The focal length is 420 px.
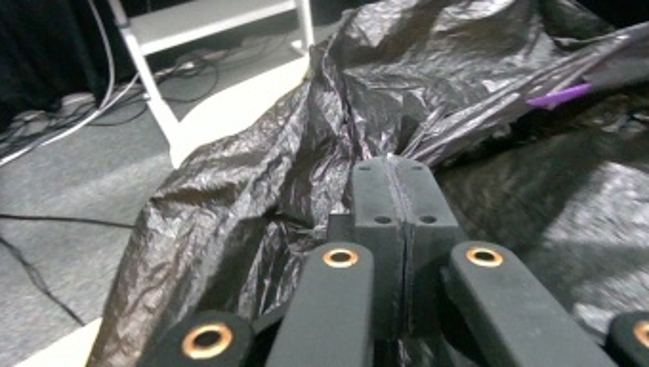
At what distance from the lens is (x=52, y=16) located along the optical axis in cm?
158.3

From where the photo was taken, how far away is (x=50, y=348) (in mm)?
430

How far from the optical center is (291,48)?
208.3 centimetres

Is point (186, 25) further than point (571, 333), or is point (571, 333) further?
point (186, 25)

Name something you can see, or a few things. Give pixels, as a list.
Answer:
- black plastic bag (474, 130)

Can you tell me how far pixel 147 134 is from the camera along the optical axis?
167.5 centimetres

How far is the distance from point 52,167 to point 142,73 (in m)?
0.477

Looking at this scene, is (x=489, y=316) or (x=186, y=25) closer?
(x=489, y=316)

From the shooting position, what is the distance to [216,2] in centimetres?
168.1

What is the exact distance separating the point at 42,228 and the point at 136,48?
70.7 cm

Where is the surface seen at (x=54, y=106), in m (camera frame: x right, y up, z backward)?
(-1.152, 0.332, -1.814)

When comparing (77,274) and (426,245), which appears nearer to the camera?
(426,245)

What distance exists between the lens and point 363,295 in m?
0.062

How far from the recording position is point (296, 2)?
1.857 meters

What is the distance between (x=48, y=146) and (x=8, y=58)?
372 mm

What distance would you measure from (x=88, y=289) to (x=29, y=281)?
18.7 cm

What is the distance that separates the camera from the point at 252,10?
178.4 centimetres

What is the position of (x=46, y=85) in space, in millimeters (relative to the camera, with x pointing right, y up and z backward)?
(-1162, 414, -1777)
